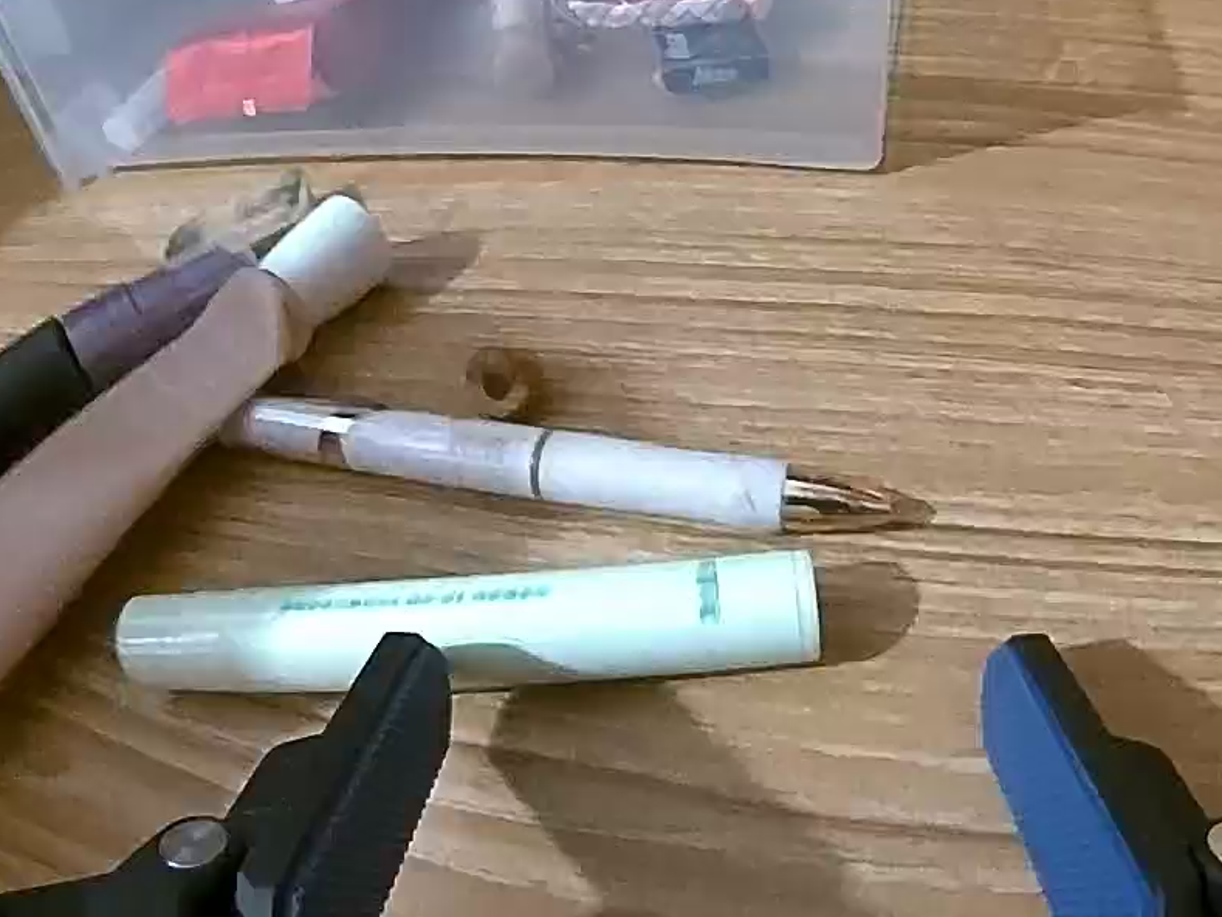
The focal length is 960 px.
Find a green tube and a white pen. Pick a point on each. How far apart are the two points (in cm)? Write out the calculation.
Green tube: at (480, 621), depth ≈ 12.4 cm
White pen: at (558, 467), depth ≈ 14.6 cm
Difference across the image ≈ 2.1 cm
Depth difference = 14.6 - 12.4 = 2.2 cm
Straight-line distance = sqrt(difference across the image^2 + depth difference^2) = sqrt(2.1^2 + 2.2^2) = 3.0 cm
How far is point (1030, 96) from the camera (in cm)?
21.9
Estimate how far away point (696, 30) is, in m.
0.18
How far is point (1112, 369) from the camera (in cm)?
16.0
